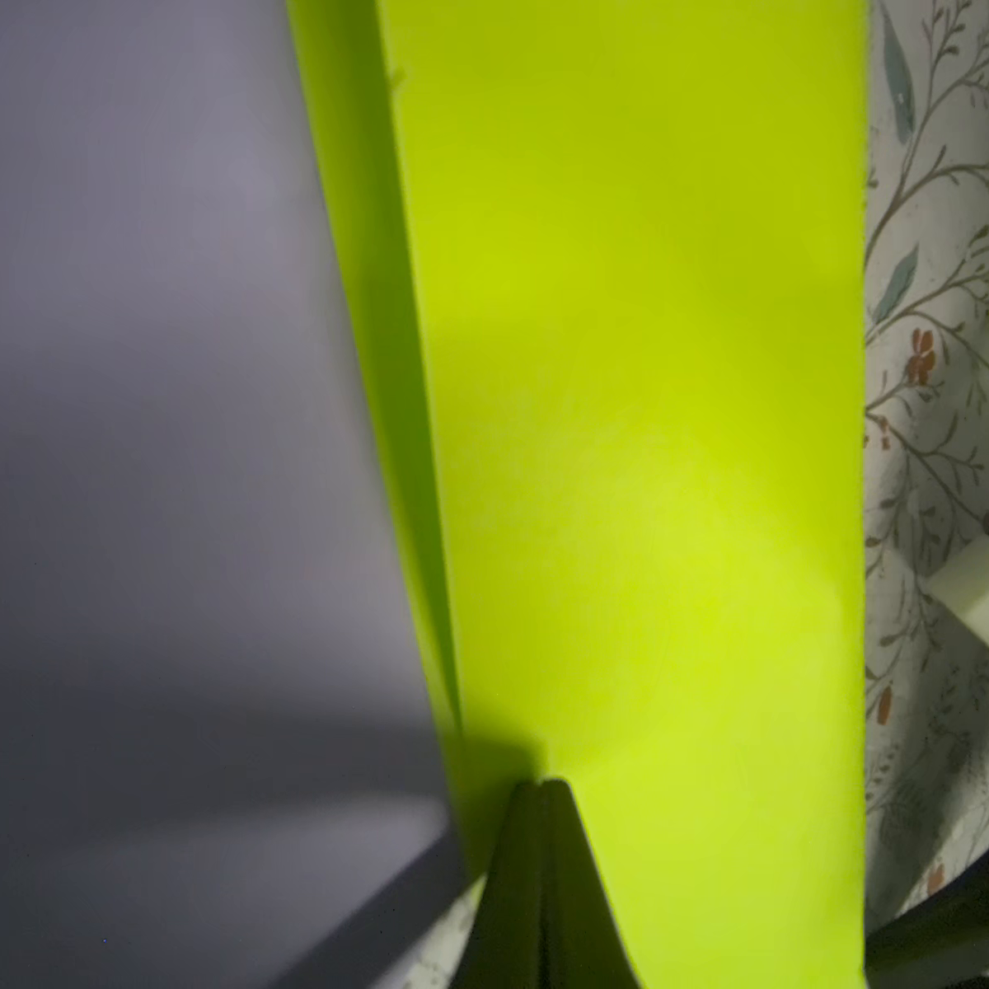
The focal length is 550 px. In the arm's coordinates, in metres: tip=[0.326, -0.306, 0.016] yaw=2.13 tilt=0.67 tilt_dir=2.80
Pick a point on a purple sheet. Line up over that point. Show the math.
Purple sheet: at (44, 386)
Going straight down, the gripper lands at: (534, 804)
Error right in the image ≈ -0.061 m
Error up in the image ≈ 0.064 m
Image right, in the arm's axes = (cos(yaw), sin(yaw)) = (cos(2.13), sin(2.13)) = (-0.531, 0.848)
Image up, in the arm's axes = (-sin(yaw), cos(yaw)) = (-0.848, -0.531)
Move = error right · image right + error up · image up = -0.061 · (-0.531, 0.848) + 0.064 · (-0.848, -0.531) = (-0.022, -0.086) m
Target = tip + move = (0.326, -0.306) + (-0.022, -0.086) = (0.304, -0.392) m
Length of the move = √((-0.022)² + (-0.086)²) = 0.089 m
Lined up before the move (within 0.02 m)? 0.089 ≥ 0.02, so no
